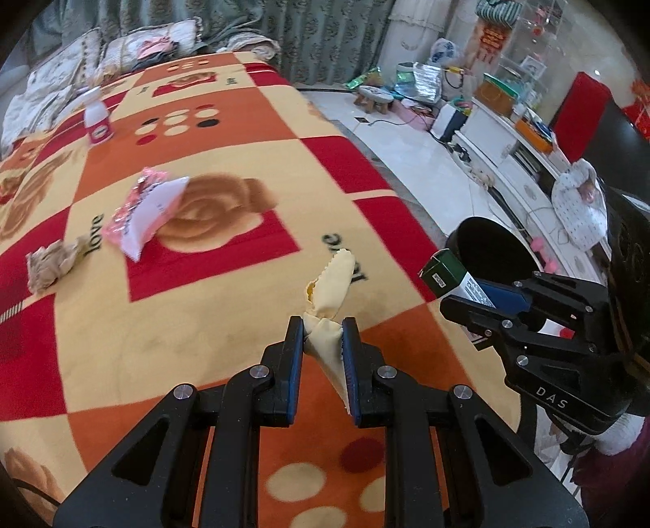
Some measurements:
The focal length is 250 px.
**Tell me if the crumpled yellow wrapper at <331, 284> is nearer to the camera than 21 cm.**
yes

**From the camera's point of view, is the low white cabinet at <512, 150> or the pink packet at <148, 211> farther away?**
the low white cabinet

**Let me know the depth of the spot at <370, 238>.**
approximately 24.0 cm

**Tell me the depth offset from the spot at <199, 94> to the spot at <492, 111>.**
approximately 69.5 cm

